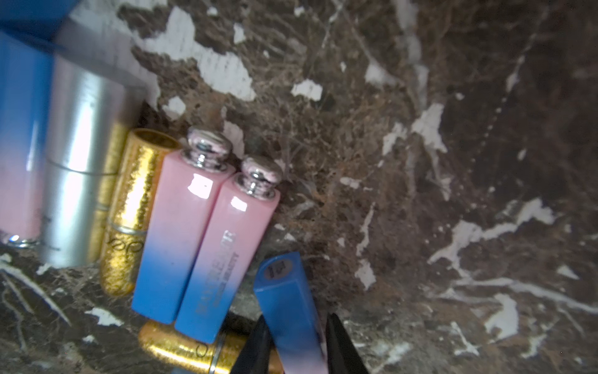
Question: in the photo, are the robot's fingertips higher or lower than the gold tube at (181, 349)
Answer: The robot's fingertips are higher in the photo.

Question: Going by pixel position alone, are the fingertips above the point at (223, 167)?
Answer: No.

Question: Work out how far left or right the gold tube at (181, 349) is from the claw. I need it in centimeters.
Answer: Probably 5.7 cm left.

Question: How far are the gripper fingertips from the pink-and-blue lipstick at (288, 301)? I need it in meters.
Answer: About 0.017 m.

